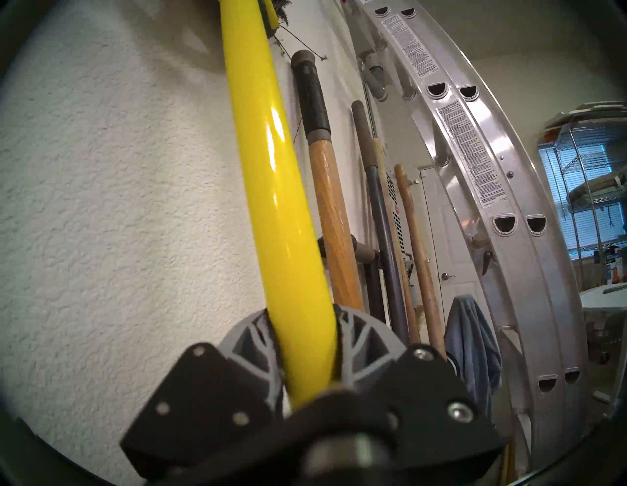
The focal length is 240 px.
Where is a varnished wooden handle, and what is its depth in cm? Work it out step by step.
Location: (331, 208)
Edge pixels: (322, 228), (348, 224)
Apparent size = √((348 − 322)² + (228 − 224)²) = 26 px
True size ≈ 3.3 cm
Depth = focal length × true size ÷ apparent size = 240 × 3.3 ÷ 26 = 30.5 cm
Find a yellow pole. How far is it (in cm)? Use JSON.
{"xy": [299, 304], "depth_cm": 9.7}
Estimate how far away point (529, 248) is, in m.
0.36
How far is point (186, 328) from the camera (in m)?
0.15
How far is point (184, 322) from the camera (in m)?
0.15
